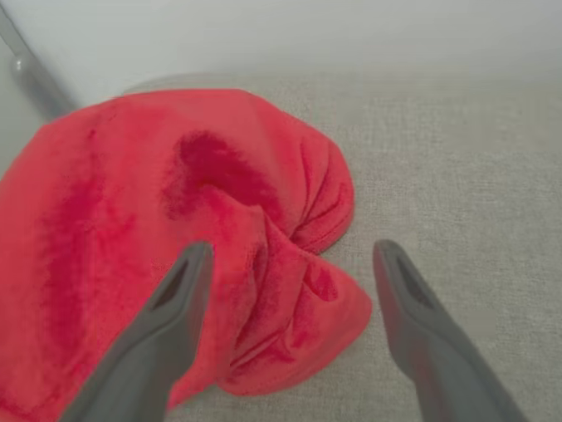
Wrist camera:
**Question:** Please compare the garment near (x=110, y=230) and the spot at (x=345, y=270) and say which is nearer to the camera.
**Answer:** The garment near (x=110, y=230).

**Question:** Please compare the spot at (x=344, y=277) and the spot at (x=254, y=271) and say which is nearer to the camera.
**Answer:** The spot at (x=254, y=271).

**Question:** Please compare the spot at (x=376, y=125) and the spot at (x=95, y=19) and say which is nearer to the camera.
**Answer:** The spot at (x=376, y=125).

